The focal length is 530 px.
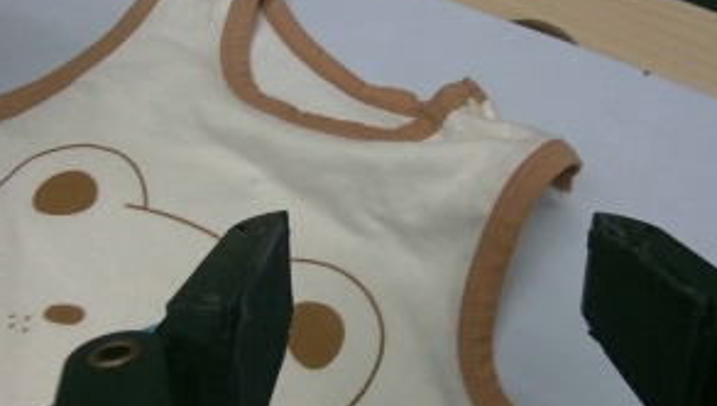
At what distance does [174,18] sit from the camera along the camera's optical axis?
262mm

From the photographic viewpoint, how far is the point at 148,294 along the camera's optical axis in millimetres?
187

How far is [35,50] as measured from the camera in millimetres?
252

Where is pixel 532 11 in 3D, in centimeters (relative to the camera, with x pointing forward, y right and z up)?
(29.4, 9.8, 10.8)

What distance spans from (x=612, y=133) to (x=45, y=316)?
226mm

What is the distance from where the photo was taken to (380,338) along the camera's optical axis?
17.7 centimetres

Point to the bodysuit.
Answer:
(243, 206)

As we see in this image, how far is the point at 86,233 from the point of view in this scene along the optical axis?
20.1cm

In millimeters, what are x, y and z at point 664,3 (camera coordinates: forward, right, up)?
(297, 177, 115)

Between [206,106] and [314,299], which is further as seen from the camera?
[206,106]

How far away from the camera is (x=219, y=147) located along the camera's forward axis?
22.1 centimetres

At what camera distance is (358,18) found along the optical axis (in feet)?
0.851

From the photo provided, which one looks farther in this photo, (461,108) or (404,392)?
(461,108)

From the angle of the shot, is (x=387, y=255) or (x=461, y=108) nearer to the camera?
(x=387, y=255)

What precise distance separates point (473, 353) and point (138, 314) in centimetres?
11.3

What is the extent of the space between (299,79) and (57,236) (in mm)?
114

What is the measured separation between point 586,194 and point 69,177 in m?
0.202

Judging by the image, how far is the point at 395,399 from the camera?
6.57 inches
